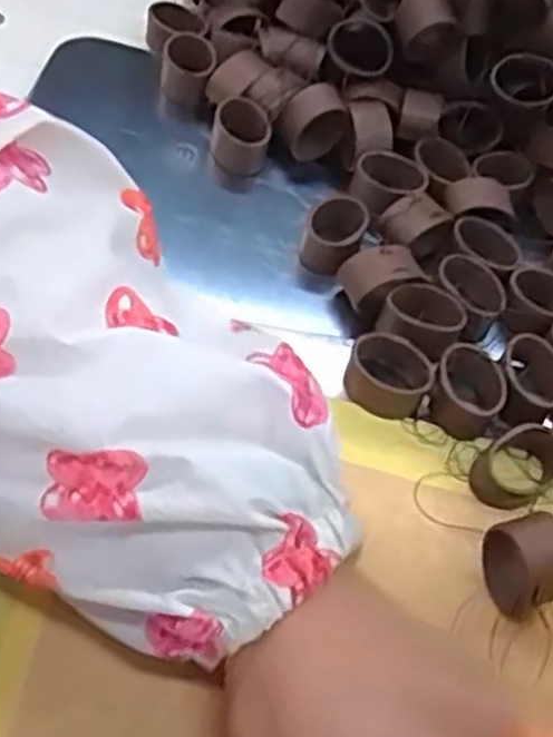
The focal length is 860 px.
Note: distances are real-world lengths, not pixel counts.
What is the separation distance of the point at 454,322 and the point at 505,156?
0.369ft

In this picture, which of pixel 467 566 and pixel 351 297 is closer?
pixel 467 566

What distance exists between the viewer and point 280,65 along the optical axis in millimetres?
393

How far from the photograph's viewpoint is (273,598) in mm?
220

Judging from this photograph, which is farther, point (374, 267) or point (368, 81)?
point (368, 81)

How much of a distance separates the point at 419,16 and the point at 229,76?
0.091 metres

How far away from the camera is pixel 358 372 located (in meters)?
0.312

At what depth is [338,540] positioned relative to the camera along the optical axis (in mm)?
233

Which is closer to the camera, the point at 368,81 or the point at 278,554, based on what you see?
the point at 278,554

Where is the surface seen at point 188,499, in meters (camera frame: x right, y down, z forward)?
(-0.022, 0.033, 0.217)

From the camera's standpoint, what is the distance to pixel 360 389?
31.7cm

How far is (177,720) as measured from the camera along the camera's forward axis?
0.827 ft

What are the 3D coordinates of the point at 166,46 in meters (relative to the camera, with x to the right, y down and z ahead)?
(-0.052, -0.153, 0.397)

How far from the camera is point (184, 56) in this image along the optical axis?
1.313 ft

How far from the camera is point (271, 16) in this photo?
42.1cm

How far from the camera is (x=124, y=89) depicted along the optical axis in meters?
0.398

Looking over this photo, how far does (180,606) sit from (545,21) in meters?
0.293

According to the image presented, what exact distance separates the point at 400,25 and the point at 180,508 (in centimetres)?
26.8

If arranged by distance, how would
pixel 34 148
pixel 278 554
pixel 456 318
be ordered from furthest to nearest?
pixel 456 318 > pixel 34 148 > pixel 278 554

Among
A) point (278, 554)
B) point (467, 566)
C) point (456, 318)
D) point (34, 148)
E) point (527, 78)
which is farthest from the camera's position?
point (527, 78)

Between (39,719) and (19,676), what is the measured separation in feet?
0.043

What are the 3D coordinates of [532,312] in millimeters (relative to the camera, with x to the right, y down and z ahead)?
(103, -23, 345)

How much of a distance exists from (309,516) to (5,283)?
0.103 meters
